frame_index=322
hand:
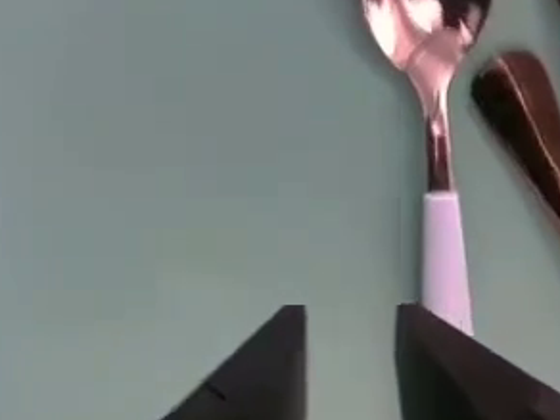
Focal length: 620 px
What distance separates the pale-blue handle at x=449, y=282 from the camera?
16.0cm.

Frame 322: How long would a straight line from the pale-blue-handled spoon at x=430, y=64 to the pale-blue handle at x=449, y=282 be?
5.6cm.

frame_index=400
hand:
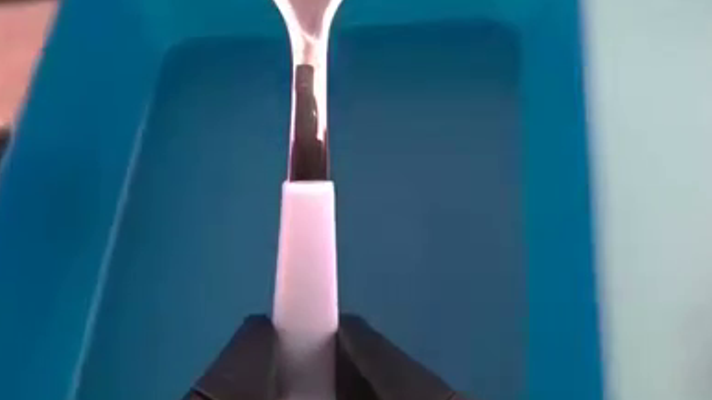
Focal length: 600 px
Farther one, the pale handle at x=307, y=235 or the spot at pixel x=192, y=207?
The spot at pixel x=192, y=207.

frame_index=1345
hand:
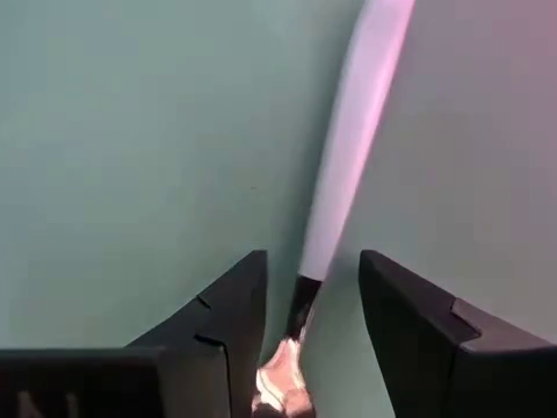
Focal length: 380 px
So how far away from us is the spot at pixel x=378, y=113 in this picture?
10.9cm.

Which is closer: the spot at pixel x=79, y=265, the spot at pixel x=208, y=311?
The spot at pixel x=208, y=311.

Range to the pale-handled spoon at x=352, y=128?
10.6cm.

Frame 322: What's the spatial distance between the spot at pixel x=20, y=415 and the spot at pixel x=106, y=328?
3.9cm.

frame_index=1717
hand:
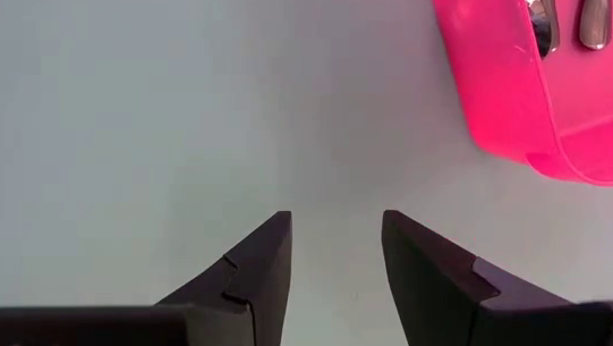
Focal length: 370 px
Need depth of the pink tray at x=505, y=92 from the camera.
14.3cm.

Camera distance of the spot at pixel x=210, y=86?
17.8cm.

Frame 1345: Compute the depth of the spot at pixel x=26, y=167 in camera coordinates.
11.3cm.

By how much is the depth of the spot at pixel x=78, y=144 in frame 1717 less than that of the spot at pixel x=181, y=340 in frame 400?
5.5cm.

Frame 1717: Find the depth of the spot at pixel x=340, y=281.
19.0cm.

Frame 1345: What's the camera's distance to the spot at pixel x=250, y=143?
11.7cm.

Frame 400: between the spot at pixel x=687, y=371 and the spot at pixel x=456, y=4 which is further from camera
The spot at pixel x=456, y=4.

